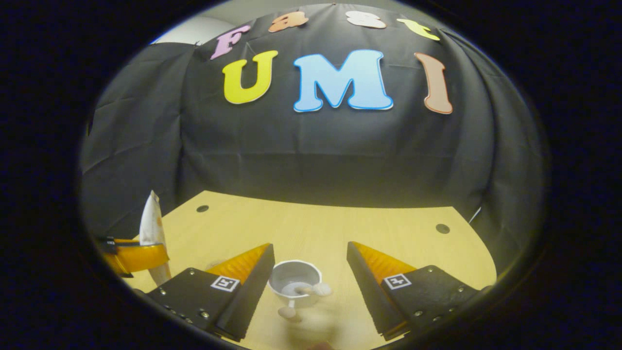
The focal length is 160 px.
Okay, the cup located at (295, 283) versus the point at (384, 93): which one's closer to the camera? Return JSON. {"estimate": "cup located at (295, 283)"}
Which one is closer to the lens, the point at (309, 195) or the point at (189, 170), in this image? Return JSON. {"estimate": "point at (309, 195)"}
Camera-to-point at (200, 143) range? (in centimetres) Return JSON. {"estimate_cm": 63.9}
